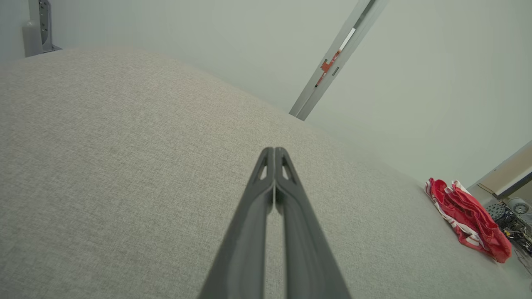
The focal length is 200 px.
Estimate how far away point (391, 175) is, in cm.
53.2
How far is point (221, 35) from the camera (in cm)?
71.2
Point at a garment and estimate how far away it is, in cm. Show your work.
Location: (467, 218)
Opposite edges: (453, 231), (483, 207)
Span in the image = √((483 − 453)² + (231 − 207)²) = 38 px
True span ≈ 8.9 cm
Depth = focal length × true span ÷ span in the image = 200 × 8.9 ÷ 38 = 46.8 cm
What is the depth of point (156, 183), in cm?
20.9
